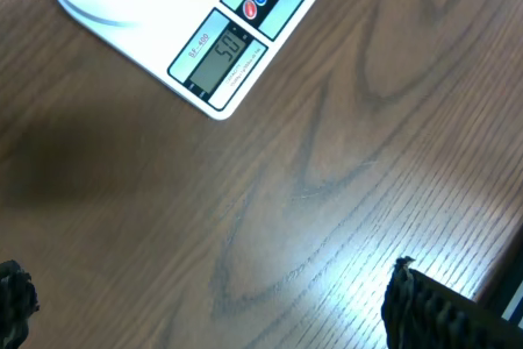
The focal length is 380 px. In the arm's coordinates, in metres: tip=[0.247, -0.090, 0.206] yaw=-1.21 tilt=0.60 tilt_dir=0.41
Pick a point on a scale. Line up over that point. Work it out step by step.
Scale: pixel (201, 29)
Spot straight below the gripper: (218, 234)
Offset right in the image ≈ -0.015 m
Offset up in the image ≈ 0.164 m
Image right, in the arm's axes = (cos(yaw), sin(yaw)) = (cos(-1.21), sin(-1.21)) = (0.353, -0.936)
Image up, in the arm's axes = (-sin(yaw), cos(yaw)) = (0.936, 0.353)
Move = offset right * image right + offset up * image up = -0.015 * (0.353, -0.936) + 0.164 * (0.936, 0.353) = (0.148, 0.072) m
Target = tip + move = (0.247, -0.090) + (0.148, 0.072) = (0.395, -0.018) m
Length of the move = sqrt(0.148^2 + 0.072^2) = 0.165 m
Lined up before the move (within 0.02 m)? 0.165 >= 0.02, so no
